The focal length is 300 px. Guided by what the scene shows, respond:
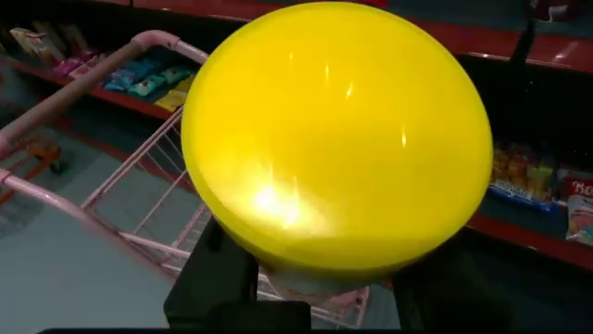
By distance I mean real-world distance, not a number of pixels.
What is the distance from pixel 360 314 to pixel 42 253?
140.6 cm

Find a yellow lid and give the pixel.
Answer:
(338, 139)

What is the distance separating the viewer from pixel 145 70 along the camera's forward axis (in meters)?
1.241

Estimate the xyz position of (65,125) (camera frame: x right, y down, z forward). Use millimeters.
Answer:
(-1355, -274, 1751)

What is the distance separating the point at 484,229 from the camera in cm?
70.2

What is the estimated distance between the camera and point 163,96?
113.5 cm

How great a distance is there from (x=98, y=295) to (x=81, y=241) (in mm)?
292

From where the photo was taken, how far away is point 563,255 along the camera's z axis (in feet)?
2.143

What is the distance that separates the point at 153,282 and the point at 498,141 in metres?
1.313

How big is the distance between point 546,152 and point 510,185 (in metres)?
0.157

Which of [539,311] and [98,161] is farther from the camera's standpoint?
[98,161]

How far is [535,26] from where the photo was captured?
1.447 ft

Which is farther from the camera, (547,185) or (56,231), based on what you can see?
(56,231)

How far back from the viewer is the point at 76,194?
1.543 m

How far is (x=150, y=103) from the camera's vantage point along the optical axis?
43.97 inches

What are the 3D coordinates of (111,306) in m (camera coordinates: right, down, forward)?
(-0.734, 0.530, 1.188)

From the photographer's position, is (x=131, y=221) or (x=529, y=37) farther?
(x=131, y=221)

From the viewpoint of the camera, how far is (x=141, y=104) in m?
1.135
